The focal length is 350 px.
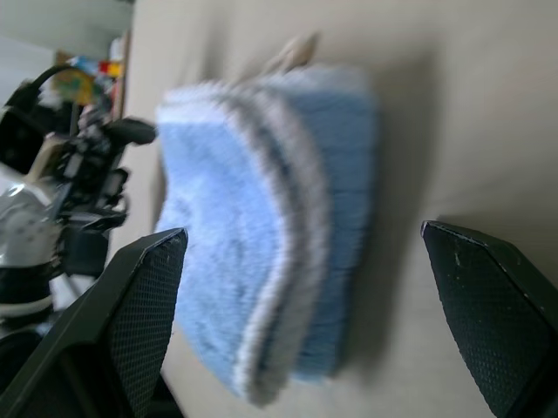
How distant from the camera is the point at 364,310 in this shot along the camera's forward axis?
117mm

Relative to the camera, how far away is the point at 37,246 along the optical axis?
0.34 m

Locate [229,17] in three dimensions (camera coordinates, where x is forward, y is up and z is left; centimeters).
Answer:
(23.9, 13.4, 3.4)

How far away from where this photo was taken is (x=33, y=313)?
0.35 m

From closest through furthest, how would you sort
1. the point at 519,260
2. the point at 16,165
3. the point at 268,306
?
the point at 519,260 → the point at 268,306 → the point at 16,165

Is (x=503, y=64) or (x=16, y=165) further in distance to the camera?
(x=16, y=165)

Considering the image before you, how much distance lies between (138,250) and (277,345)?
5.5 centimetres

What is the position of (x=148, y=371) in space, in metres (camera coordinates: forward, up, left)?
(0.071, -0.034, 0.027)

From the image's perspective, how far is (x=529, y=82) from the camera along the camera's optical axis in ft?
0.27

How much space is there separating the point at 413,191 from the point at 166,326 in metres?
0.08

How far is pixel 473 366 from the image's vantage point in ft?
0.25

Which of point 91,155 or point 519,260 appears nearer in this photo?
point 519,260

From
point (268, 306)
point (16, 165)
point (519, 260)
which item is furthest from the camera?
point (16, 165)

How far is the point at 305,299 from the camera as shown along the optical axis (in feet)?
0.35

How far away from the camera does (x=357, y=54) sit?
0.13m

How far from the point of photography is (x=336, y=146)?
10.6cm

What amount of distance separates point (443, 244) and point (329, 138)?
0.145ft

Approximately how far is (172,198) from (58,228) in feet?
0.78

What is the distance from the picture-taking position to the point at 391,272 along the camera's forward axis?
11.0cm

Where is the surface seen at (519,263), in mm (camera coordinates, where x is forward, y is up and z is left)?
(68, -11, -48)

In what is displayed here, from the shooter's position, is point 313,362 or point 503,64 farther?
point 313,362

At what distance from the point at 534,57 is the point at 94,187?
286 millimetres

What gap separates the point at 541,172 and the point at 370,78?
0.06 metres
